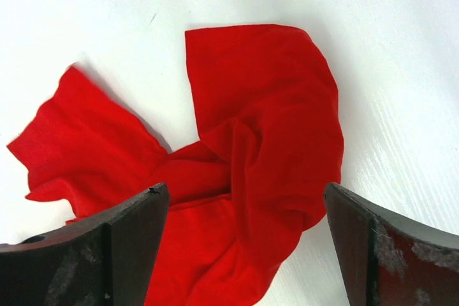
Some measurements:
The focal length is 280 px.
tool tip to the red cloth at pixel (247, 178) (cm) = 6.5
